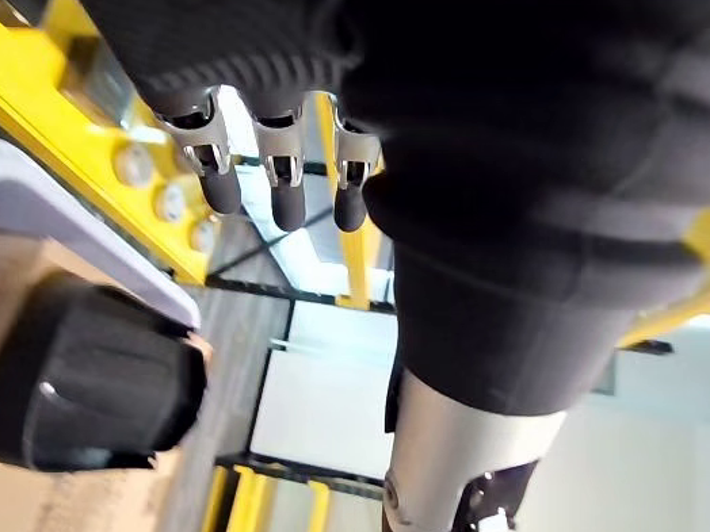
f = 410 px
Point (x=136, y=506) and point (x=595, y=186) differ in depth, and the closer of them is point (x=595, y=186).
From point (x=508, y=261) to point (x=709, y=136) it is 3.3 centimetres.
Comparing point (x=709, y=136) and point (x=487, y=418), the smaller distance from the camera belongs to point (x=709, y=136).
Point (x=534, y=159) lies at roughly 6.1 centimetres from the camera.
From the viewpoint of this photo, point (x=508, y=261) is 7.1 centimetres away.
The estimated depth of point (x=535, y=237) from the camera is 6.8 centimetres.
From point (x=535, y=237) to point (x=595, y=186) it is 1.2 centimetres.
